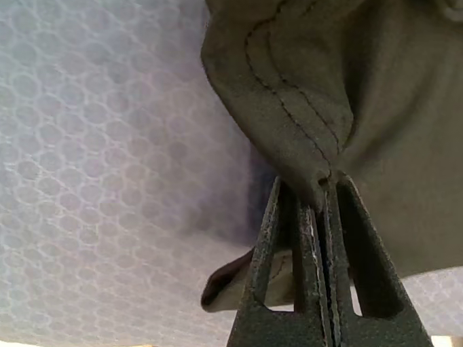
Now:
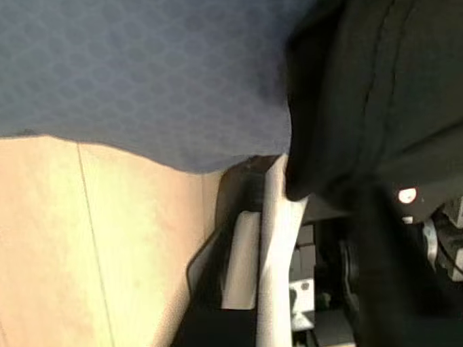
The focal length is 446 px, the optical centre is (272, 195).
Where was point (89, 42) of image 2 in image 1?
[7, 284]
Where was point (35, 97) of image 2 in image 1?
out of view
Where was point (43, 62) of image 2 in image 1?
out of view
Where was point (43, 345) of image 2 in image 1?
out of view
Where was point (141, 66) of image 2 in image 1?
[54, 302]
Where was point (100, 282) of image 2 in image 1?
out of view
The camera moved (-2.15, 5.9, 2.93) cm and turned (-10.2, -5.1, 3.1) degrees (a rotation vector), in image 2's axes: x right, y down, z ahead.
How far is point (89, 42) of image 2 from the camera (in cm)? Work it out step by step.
Match in image 1: (7, 284)
Lens distortion: small
Without the rotation = (7, 284) rotated by (10.2, 5.1, -3.1) degrees = (66, 213)
Disparity in y = 213 - 42 = 171 px
Pixels from centre = 213 - 195 = 18 px
Depth = (focal length * move down - pixels from centre * move ahead) / disparity = (446 * 5.9 - 18 * 2.93) / 171 = (2631.4 - 52.74) / 171 = 2578.66 / 171 = 15.1 cm
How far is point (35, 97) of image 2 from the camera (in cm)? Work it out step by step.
Match in image 1: out of view, so can't triangulate
Depth by eye ~ 16.6 cm
